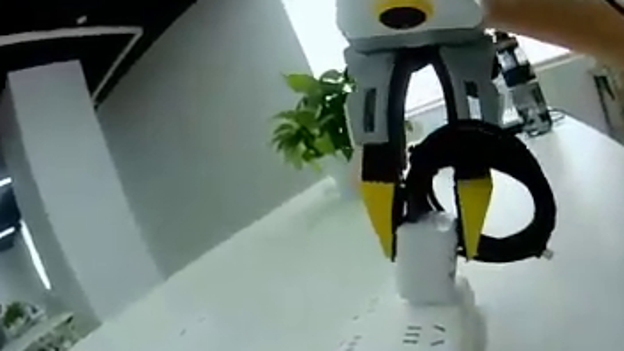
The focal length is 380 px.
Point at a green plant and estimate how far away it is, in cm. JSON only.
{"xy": [325, 126], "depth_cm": 89.8}
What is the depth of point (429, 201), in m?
0.232
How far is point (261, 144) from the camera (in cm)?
252.7
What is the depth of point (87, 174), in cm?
215.0
